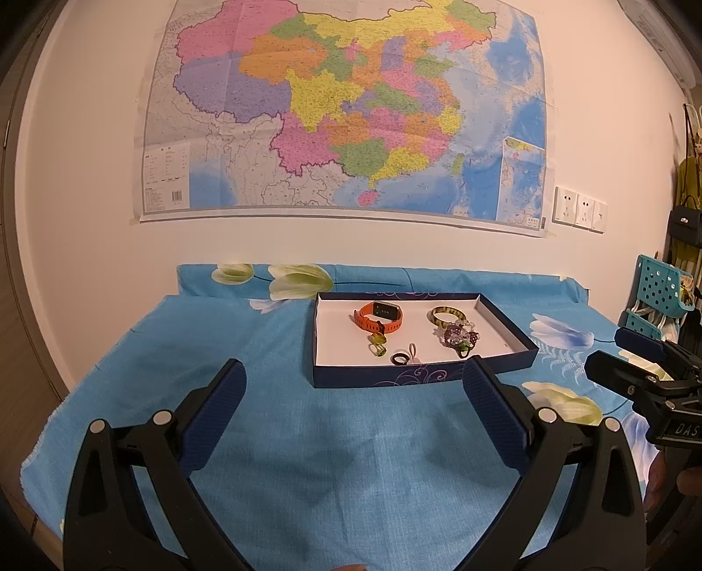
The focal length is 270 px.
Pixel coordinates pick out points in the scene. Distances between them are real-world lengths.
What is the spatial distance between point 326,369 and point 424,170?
0.396 meters

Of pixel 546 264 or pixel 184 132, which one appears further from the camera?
pixel 546 264

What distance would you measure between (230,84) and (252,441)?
0.575 metres

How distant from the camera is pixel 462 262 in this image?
53.9 cm

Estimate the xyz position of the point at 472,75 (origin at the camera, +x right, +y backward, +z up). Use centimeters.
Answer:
(24.3, -38.9, 42.3)

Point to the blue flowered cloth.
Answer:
(306, 460)

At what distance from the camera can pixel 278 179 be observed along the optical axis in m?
0.460

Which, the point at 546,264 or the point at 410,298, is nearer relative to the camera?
the point at 410,298

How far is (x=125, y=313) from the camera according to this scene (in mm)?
533

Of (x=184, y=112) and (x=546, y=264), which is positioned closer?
(x=184, y=112)

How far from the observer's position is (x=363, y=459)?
0.642 ft

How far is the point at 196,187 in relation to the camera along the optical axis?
0.450m

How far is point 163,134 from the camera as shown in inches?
15.66

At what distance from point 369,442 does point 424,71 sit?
593 millimetres

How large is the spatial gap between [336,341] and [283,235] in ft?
0.802

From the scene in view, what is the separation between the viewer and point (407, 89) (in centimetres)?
40.4

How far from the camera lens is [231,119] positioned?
1.338 feet

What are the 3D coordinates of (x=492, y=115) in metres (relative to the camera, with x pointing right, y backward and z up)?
(0.287, -0.424, 0.345)

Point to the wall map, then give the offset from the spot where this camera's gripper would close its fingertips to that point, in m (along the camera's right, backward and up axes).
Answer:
(346, 110), offset (-0.012, -0.286, 0.347)
